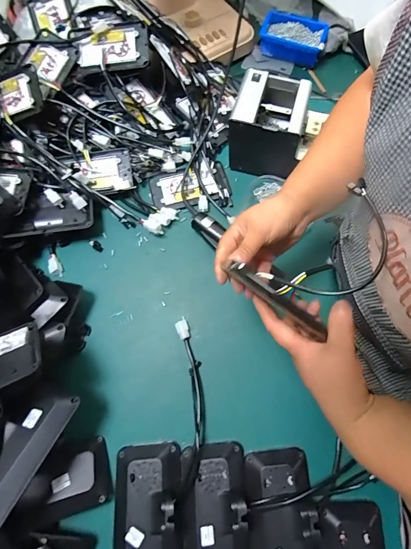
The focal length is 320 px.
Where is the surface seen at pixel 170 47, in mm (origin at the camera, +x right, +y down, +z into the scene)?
(-74, -485, 654)

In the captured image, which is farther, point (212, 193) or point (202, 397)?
point (212, 193)

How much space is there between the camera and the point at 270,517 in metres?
0.468

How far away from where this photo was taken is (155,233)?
0.621 m

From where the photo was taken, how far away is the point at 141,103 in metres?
0.650

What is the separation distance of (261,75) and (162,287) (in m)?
0.420

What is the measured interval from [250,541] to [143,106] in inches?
29.74

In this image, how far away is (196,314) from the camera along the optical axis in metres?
0.580

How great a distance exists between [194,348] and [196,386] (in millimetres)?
59

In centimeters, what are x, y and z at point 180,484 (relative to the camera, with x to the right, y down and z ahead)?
(-3.2, 29.8, 50.0)

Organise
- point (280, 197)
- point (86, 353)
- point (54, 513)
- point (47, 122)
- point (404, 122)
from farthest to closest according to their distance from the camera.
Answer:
point (47, 122) → point (86, 353) → point (54, 513) → point (280, 197) → point (404, 122)

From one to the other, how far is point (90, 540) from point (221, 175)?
24.81 inches

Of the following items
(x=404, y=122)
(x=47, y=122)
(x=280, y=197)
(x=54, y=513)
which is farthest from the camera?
(x=47, y=122)

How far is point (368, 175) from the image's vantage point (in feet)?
0.978

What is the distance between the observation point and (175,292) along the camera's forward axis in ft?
1.952

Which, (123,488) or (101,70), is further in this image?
(101,70)

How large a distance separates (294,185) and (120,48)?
0.475 meters

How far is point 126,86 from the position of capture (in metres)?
0.644

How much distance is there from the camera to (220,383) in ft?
1.827

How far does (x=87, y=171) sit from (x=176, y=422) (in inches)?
19.01

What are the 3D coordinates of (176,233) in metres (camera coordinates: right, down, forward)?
(-0.054, -0.085, 0.631)

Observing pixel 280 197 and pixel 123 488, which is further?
pixel 123 488

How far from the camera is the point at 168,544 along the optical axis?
479mm
